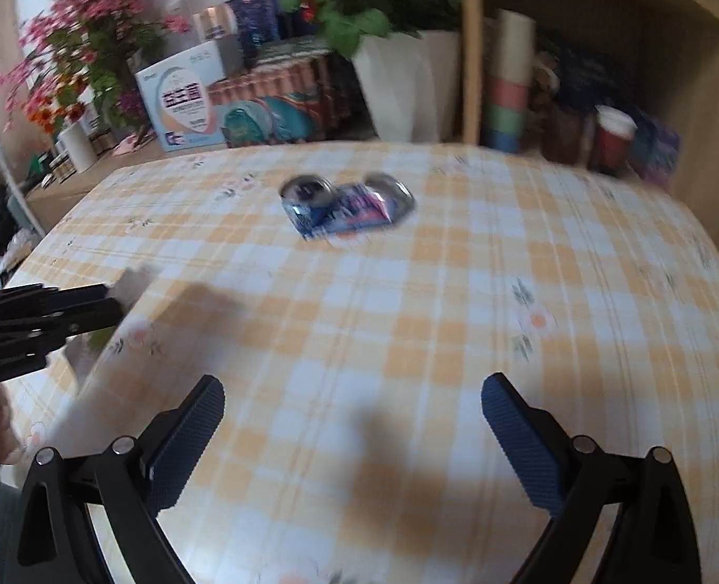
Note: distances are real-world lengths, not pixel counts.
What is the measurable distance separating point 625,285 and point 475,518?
0.236 m

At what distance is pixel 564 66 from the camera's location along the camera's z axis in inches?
16.18

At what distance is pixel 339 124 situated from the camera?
0.538m

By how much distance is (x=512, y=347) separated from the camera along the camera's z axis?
0.653 feet

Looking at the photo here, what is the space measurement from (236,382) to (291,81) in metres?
0.426

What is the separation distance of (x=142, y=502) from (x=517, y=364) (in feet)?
0.681

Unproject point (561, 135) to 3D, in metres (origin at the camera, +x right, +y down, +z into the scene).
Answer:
(0.317, -0.243, 0.390)

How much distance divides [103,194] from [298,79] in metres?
0.454

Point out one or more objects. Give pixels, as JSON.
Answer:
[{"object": "wooden shelf", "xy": [696, 93]}]

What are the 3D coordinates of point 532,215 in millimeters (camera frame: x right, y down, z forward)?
(178, -78, 292)

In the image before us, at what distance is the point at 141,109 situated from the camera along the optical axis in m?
0.735

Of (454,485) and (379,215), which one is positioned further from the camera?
(379,215)

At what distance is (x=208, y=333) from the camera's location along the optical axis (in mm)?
230

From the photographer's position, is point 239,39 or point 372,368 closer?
point 372,368

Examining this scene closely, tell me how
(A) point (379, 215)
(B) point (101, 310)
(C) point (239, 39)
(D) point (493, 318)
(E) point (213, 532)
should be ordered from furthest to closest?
(C) point (239, 39) → (A) point (379, 215) → (D) point (493, 318) → (B) point (101, 310) → (E) point (213, 532)

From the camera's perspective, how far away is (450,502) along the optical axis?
14.0cm

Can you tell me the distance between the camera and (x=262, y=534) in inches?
5.25

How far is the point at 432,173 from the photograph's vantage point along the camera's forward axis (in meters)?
0.357
